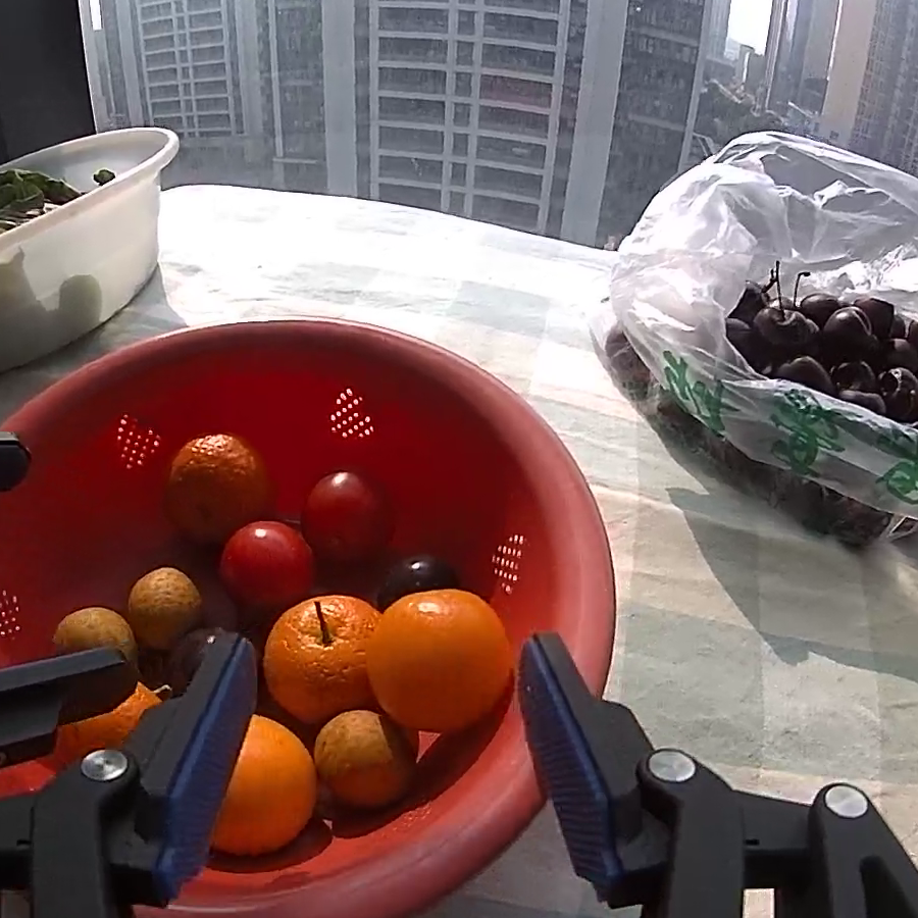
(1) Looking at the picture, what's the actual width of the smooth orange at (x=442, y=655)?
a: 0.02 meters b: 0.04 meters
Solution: b
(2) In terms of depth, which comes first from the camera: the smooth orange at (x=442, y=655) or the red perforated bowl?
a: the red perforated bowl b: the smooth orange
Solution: b
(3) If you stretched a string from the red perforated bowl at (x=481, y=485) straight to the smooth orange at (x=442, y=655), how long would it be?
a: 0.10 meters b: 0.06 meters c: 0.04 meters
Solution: b
